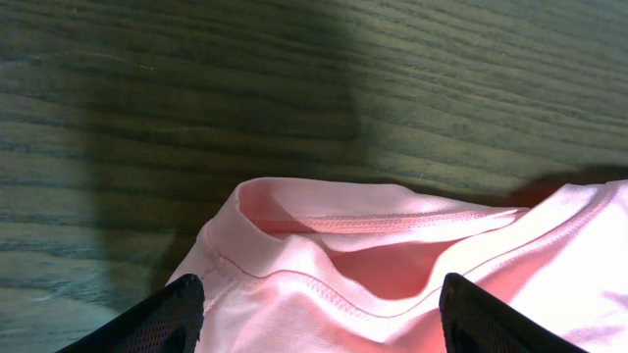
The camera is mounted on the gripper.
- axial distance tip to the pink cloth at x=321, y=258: 27 mm
